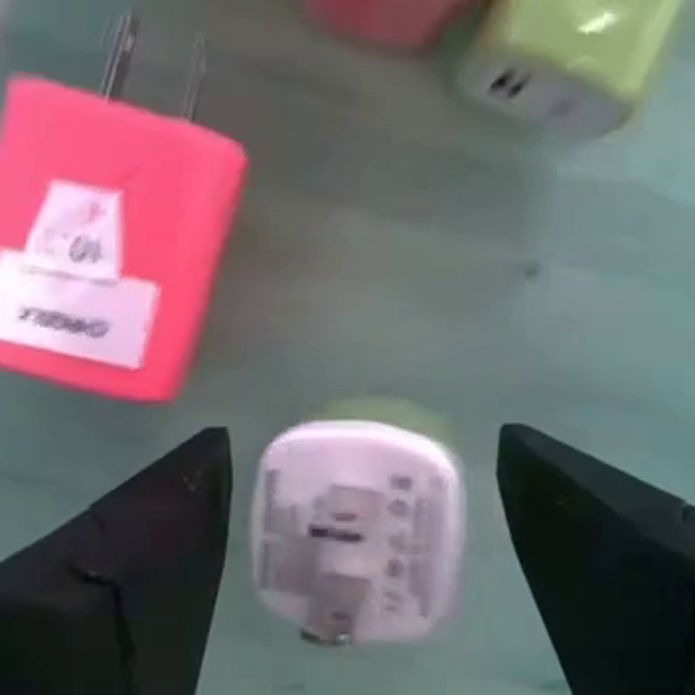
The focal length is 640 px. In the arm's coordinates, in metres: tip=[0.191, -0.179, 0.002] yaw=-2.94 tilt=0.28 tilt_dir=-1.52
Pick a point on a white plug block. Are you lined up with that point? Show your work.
White plug block: pixel (352, 530)
Going straight down, the gripper lands at: (376, 450)
Offset right in the picture ~ -0.006 m
Offset up in the picture ~ -0.007 m
Picture right, in the arm's axes = (cos(yaw), sin(yaw)) = (cos(-2.94), sin(-2.94)) = (-0.980, -0.200)
Picture up, in the arm's axes = (-sin(yaw), cos(yaw)) = (0.200, -0.980)
Move = offset right * picture right + offset up * picture up = -0.006 * (-0.980, -0.200) + (-0.007) * (0.200, -0.980) = (0.004, 0.008) m
Target = tip + move = (0.191, -0.179) + (0.004, 0.008) = (0.195, -0.171) m
Length of the move = sqrt(0.004**2 + 0.008**2) = 0.009 m
Lined up (within 0.02 m)? 0.009 < 0.02, so yes
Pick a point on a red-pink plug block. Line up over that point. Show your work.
Red-pink plug block: pixel (99, 241)
Going straight down, the gripper lands at: (376, 450)
Offset right in the picture ~ -0.040 m
Offset up in the picture ~ 0.034 m
Picture right, in the arm's axes = (cos(yaw), sin(yaw)) = (cos(-2.94), sin(-2.94)) = (-0.980, -0.200)
Picture up, in the arm's axes = (-sin(yaw), cos(yaw)) = (0.200, -0.980)
Move = offset right * picture right + offset up * picture up = -0.040 * (-0.980, -0.200) + 0.034 * (0.200, -0.980) = (0.046, -0.025) m
Target = tip + move = (0.191, -0.179) + (0.046, -0.025) = (0.237, -0.204) m
Length of the move = sqrt(0.046**2 + (-0.025)**2) = 0.052 m
Lined up already (within 0.02 m)? 0.052 >= 0.02, so no
